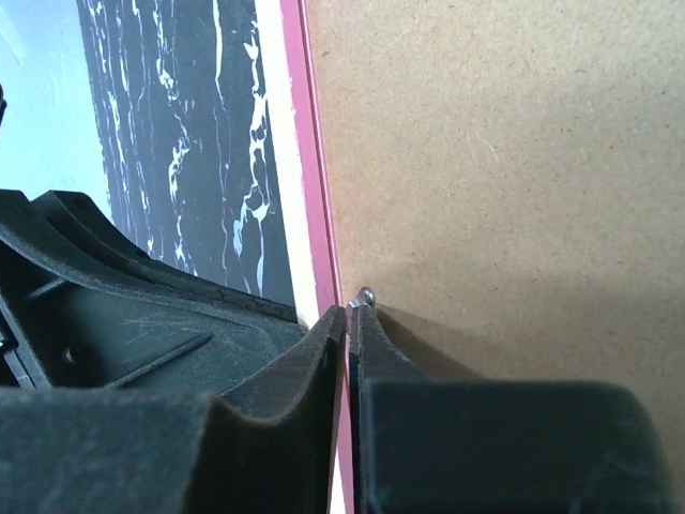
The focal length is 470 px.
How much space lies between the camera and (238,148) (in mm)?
234

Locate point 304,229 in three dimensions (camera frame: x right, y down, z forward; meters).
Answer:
(-0.013, -0.009, 0.162)

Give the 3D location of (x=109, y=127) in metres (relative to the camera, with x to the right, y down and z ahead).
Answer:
(-0.226, -0.126, 0.465)

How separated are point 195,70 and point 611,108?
0.236 m

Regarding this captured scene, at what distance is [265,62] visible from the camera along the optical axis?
16.7cm

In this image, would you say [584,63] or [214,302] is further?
[214,302]

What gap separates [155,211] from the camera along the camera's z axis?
1.251 ft

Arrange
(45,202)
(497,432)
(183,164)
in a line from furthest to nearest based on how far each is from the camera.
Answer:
(183,164) → (45,202) → (497,432)

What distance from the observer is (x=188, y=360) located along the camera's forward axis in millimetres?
163

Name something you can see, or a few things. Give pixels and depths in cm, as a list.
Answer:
- brown backing board (579,161): 8.6 cm

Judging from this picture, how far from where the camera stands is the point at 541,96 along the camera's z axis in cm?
9.0

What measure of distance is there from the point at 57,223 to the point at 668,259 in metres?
0.192

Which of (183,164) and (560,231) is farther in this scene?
(183,164)

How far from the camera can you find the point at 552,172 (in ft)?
0.299

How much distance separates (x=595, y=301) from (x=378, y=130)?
7.3cm

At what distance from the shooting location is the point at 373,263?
0.470ft

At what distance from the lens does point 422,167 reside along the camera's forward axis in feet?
0.394

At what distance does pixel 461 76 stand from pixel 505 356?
0.217 ft
